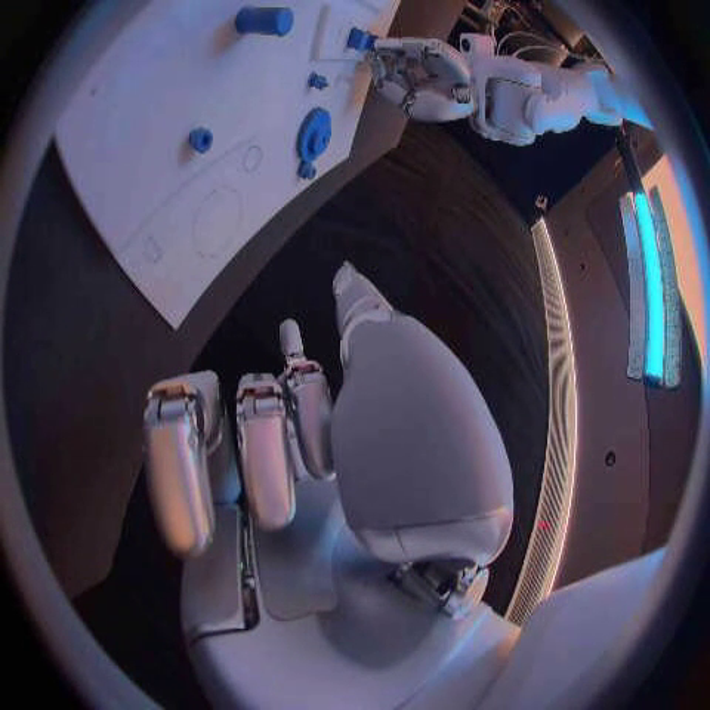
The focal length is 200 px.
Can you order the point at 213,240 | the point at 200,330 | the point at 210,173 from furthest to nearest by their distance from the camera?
the point at 200,330, the point at 213,240, the point at 210,173

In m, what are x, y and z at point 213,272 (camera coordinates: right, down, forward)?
(-0.158, -0.075, 0.190)

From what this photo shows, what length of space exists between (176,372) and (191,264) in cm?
12.5

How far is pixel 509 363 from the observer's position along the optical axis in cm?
104.0

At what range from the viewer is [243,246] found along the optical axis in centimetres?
21.8

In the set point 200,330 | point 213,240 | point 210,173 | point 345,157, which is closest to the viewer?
point 210,173

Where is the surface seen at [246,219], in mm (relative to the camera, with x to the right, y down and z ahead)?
(-122, -126, 194)

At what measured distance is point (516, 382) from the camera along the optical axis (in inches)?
41.35

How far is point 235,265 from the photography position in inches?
8.89

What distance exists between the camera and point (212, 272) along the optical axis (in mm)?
188

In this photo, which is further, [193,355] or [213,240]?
[193,355]

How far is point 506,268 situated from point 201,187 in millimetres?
1785

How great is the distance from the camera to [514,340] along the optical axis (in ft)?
3.591

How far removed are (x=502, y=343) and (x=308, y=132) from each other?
1328 millimetres

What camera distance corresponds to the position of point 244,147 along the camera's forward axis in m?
0.129

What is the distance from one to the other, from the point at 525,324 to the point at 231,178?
1.839 meters

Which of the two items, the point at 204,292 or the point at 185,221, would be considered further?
the point at 204,292

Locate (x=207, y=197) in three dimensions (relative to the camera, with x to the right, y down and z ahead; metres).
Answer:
(-0.126, -0.110, 0.128)

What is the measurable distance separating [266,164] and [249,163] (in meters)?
0.028

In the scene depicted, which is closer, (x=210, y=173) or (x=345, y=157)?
(x=210, y=173)

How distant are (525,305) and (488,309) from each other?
67.3 cm

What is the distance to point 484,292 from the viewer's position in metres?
1.035

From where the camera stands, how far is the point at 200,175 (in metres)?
0.107
